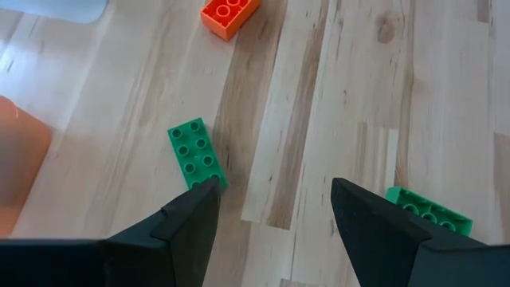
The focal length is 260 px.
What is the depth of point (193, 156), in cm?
21.7
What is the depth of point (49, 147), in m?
0.23
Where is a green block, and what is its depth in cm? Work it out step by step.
Pixel: (197, 151)
Opposite edges: (179, 165), (214, 152)
Size in pixels = sqrt((214 - 179)**2 + (165 - 152)**2) = 37 px
True size ~ 3.1 cm
Depth = focal length * true size / size in pixels = 260 * 3.1 / 37 = 21.8 cm
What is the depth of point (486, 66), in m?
0.27
